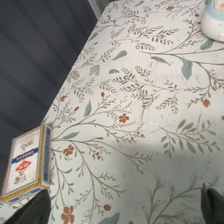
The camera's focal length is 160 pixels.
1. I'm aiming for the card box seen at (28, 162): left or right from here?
Left, judging by the image.
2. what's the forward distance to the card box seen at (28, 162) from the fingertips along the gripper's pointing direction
Estimated 0.104 m.
